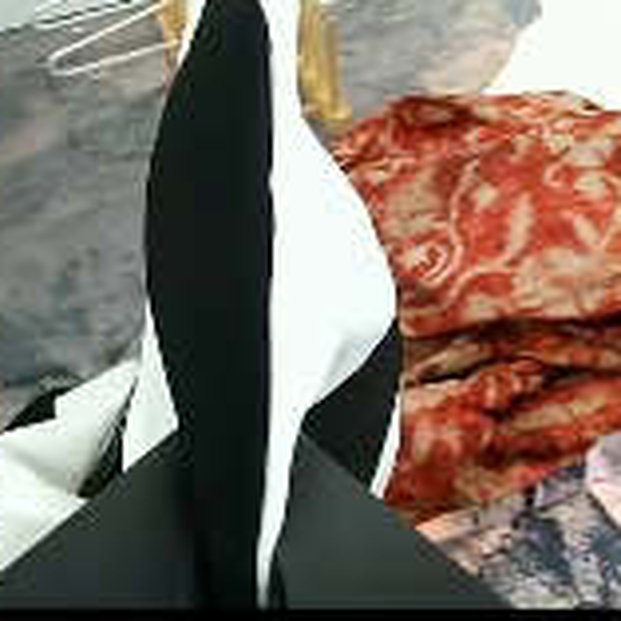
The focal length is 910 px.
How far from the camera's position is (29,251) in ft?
2.594

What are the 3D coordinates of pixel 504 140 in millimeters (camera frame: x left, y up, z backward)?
(-120, 106, -578)

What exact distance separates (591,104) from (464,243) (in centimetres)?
17.0

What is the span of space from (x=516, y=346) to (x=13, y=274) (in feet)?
1.438

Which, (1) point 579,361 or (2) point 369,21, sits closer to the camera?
(1) point 579,361

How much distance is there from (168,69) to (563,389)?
65.1 centimetres

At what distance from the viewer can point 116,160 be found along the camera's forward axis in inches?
34.85

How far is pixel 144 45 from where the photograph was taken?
106.6 cm

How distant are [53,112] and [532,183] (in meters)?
0.596

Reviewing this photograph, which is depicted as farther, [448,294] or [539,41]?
[539,41]

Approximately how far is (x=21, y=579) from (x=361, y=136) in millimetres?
640

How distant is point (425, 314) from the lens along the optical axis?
1.783 ft

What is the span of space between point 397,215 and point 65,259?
324 millimetres

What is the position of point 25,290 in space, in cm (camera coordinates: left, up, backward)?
(24.0, 1.7, -74.9)

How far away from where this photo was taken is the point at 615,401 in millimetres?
543

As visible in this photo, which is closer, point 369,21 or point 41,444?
point 41,444

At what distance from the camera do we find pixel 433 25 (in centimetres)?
104.5

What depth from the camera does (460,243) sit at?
55.9cm

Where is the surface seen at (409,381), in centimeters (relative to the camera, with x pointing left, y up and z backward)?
(-5.7, -4.2, -53.7)

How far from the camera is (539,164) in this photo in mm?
566

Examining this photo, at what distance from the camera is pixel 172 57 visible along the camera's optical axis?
3.427 ft
